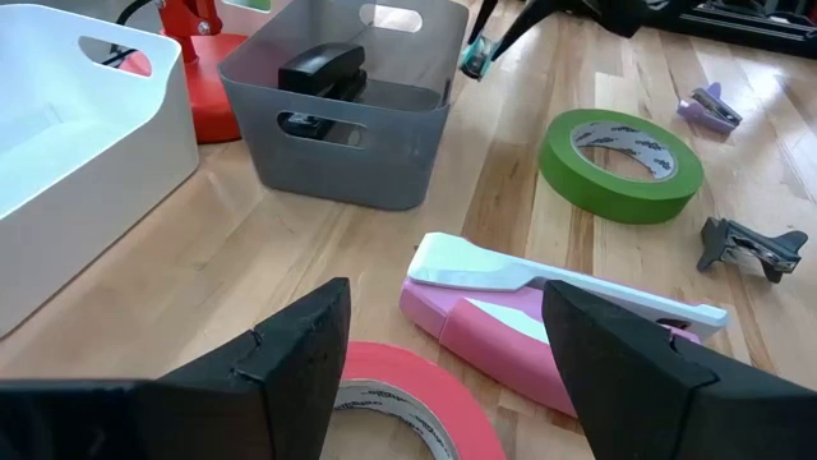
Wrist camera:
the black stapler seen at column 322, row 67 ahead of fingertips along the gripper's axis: 239 millimeters
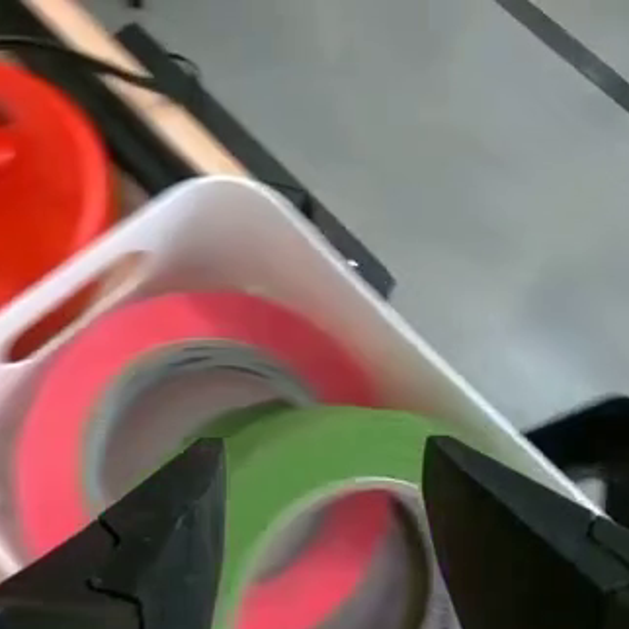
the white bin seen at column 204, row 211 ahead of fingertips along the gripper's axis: 127 millimeters
